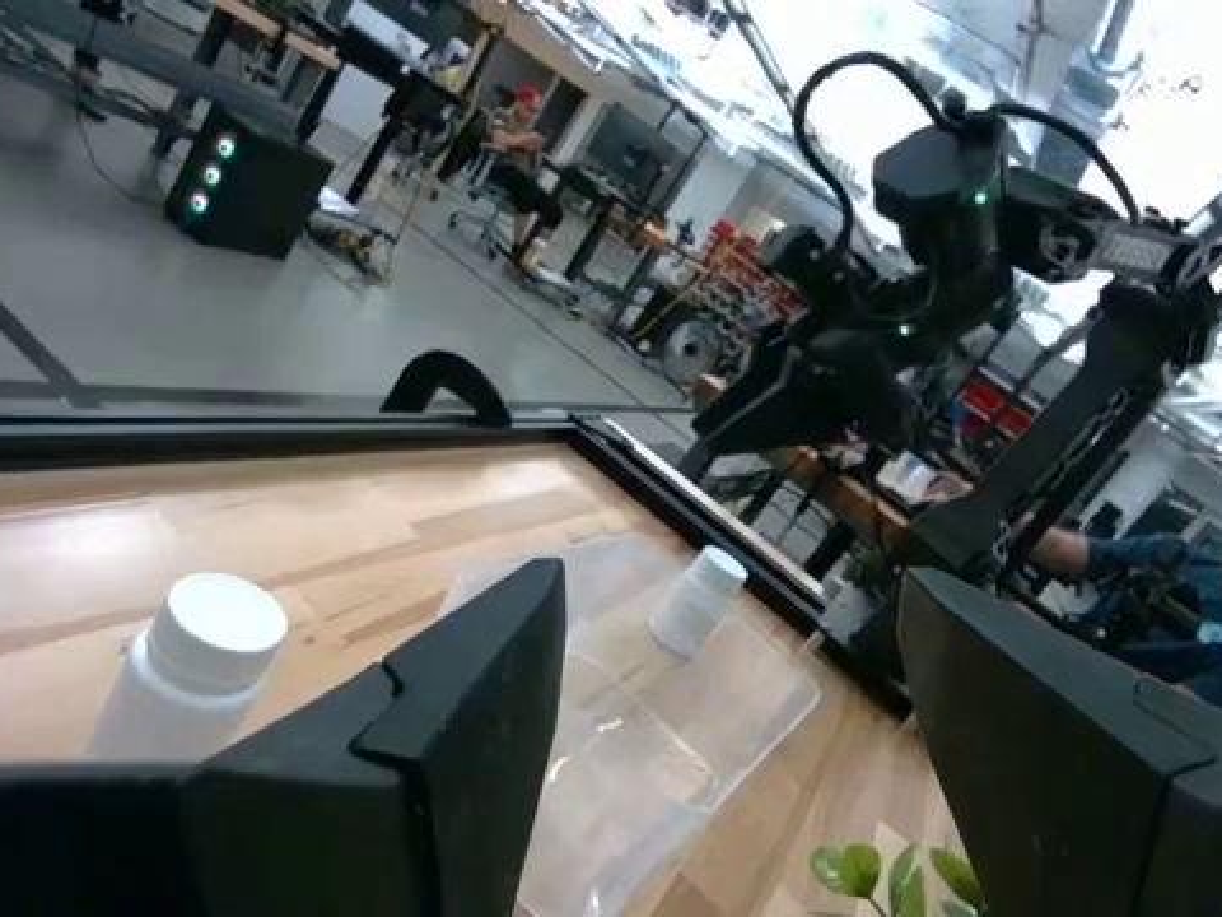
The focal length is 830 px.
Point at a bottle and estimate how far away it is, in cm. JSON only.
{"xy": [202, 650], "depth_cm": 24.0}
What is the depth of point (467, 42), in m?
4.071
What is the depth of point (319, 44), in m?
3.251
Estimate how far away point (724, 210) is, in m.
4.622
